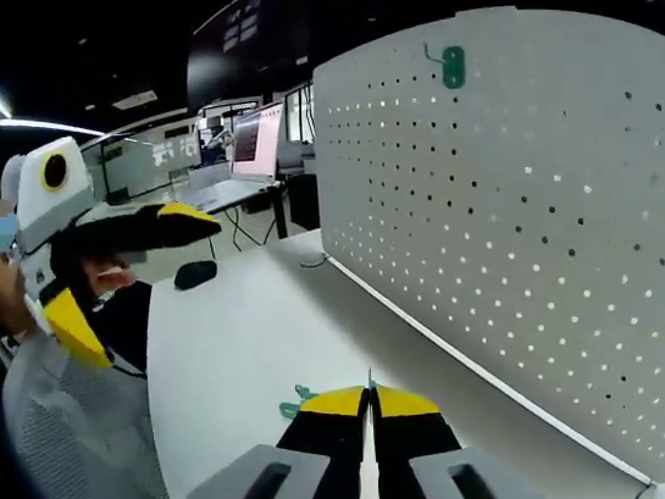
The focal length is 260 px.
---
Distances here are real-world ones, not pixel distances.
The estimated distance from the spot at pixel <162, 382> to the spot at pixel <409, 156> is 419mm.
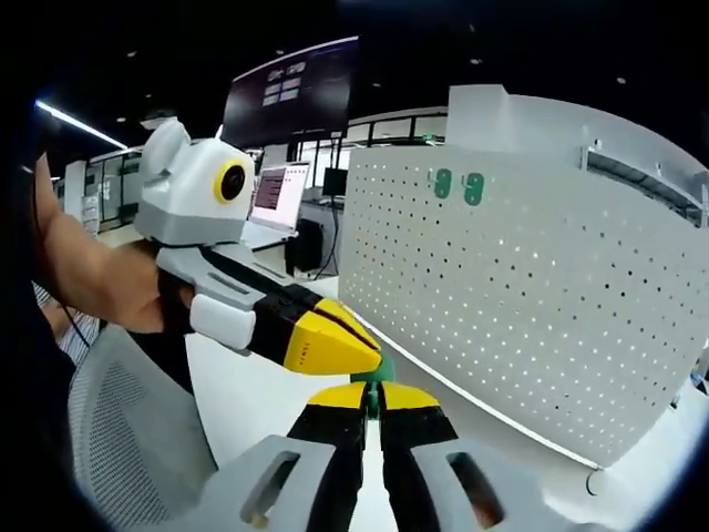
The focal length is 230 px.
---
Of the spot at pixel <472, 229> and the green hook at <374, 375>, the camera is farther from the spot at pixel <472, 229>.
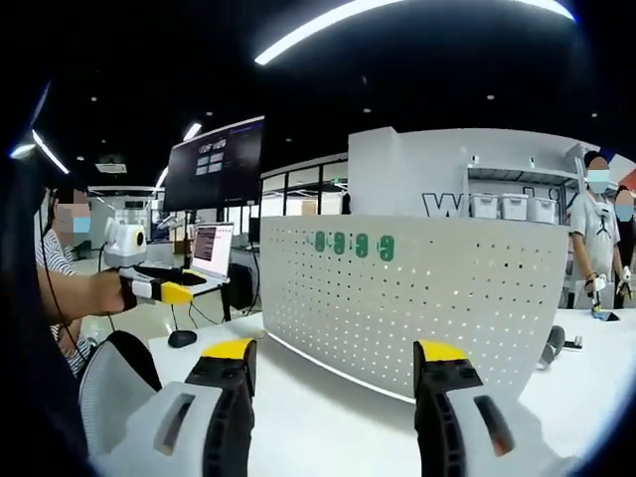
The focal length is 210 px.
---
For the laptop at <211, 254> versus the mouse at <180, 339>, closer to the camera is the mouse.
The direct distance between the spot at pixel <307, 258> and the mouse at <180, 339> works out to 457mm.
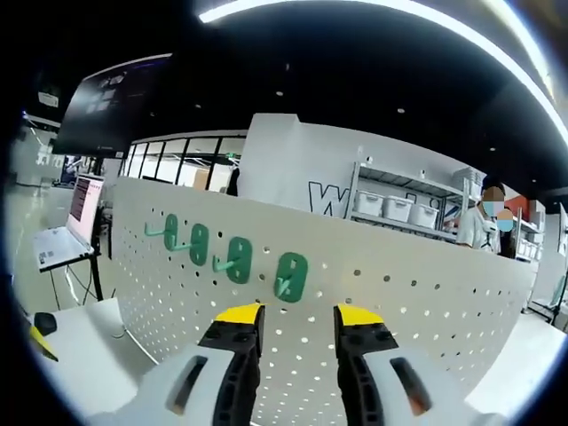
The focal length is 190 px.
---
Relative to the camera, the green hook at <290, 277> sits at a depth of 152mm.
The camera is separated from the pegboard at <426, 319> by 120mm.
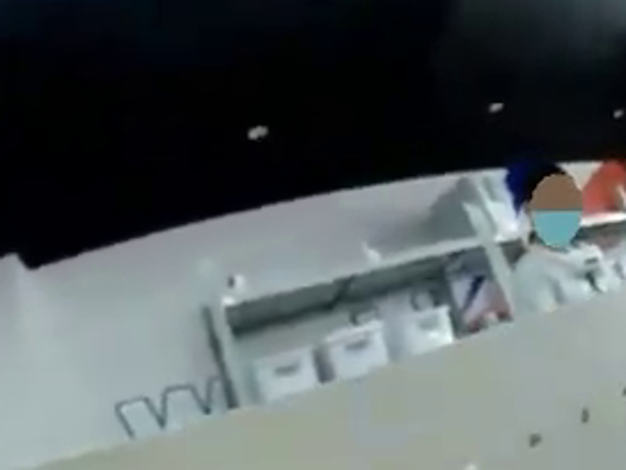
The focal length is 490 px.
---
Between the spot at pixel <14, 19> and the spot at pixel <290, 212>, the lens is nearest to the spot at pixel <14, 19>.
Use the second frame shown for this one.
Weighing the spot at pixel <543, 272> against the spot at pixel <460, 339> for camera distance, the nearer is the spot at pixel <543, 272>.
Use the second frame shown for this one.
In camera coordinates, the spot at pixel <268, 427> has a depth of 246mm.
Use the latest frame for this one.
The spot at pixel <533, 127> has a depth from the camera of 3330mm.
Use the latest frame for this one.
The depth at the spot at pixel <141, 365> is 2471mm.
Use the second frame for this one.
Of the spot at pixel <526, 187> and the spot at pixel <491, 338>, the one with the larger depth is the spot at pixel <491, 338>.
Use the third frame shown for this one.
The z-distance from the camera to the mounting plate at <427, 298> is 314mm.
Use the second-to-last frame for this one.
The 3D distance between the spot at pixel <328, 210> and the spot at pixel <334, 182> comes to 418mm.
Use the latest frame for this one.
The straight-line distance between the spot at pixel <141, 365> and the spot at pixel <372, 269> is 1346mm.
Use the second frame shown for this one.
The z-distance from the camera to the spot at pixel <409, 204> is 370mm.
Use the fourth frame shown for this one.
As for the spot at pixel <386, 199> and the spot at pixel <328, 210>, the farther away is the spot at pixel <328, 210>.
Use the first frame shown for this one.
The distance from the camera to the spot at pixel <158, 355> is 300mm.
